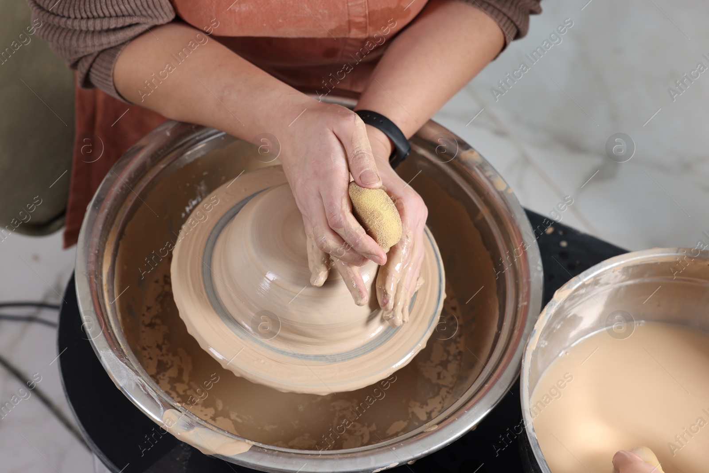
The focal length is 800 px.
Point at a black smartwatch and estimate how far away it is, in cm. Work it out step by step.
Pixel: (390, 132)
Endpoints: (367, 110), (406, 156)
Size in pixels = sqrt((406 - 367)^2 + (156 - 110)^2) = 60 px
Physical size: about 5.9 cm
Distance from the camera = focal length * physical size / size in pixels = 800 * 5.9 / 60 = 78.7 cm
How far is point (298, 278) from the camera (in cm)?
69.8
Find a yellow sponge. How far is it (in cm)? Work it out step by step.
Pixel: (376, 215)
Endpoints: (353, 181), (395, 243)
Size in pixels = sqrt((395 - 353)^2 + (243 - 181)^2) = 75 px
Physical size: about 6.1 cm
Distance from the camera = focal length * physical size / size in pixels = 800 * 6.1 / 75 = 65.1 cm
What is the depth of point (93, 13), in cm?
72.8
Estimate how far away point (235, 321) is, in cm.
72.0
